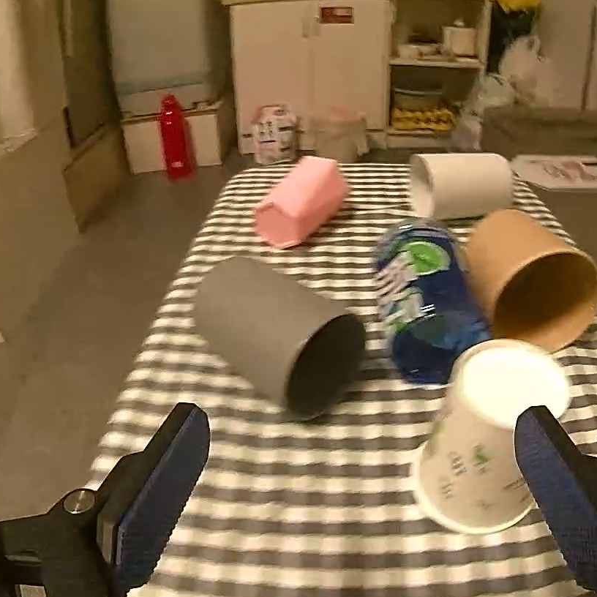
Query: Image-space vertical direction needed to move the white cup at 464,473 onto the brown paper cup at 538,288: up or down? Format: JSON
Result: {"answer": "up"}
Query: The direction from the pink cup at 314,189 to the white cup at 464,473 in the image: down or up? Format: JSON
Result: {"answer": "down"}
Query: To reach the grey cup at 298,344, which vertical direction in the picture must the white cup at 464,473 travel? Format: JSON
Result: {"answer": "up"}
Query: From what you can see, is the grey cup at 298,344 too wide to fit between fingers opened to 40 mm? Format: JSON
Result: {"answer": true}
Query: Given a 130 mm finger opening, is the pink cup at 314,189 narrow enough? Format: JSON
Result: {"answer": true}
Query: Which is it for the grey cup at 298,344 to reach the brown paper cup at 538,288: farther from the camera, or closer to it? Format: JSON
Result: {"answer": "farther"}
